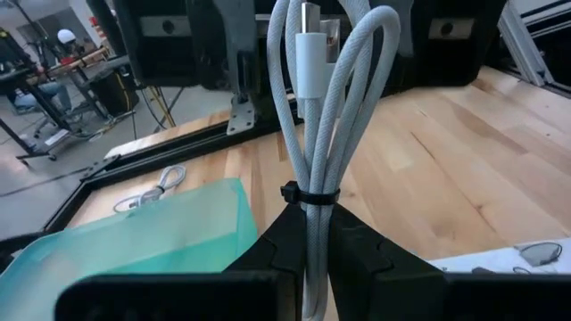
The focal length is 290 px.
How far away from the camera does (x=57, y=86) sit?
3541mm

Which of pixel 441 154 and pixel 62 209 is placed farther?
pixel 62 209

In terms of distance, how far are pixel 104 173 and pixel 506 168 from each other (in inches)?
24.23

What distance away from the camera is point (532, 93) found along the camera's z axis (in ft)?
1.242

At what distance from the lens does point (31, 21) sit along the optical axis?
3.386 m

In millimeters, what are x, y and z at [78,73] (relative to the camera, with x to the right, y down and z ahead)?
(-2751, -1176, 3745)

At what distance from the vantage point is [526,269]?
194 mm

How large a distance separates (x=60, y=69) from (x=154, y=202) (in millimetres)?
4354

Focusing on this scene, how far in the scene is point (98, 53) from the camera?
3.736 meters

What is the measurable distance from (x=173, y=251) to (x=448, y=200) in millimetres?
304

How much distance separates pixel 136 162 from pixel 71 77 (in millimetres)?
4095

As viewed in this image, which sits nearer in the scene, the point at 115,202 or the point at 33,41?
the point at 115,202

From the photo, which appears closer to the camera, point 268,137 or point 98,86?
point 268,137

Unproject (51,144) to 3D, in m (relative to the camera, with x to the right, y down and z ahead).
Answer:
(-2.827, -0.219, 3.413)

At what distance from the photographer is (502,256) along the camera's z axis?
0.206 m

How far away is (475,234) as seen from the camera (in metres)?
0.244

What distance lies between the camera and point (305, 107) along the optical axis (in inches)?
3.32
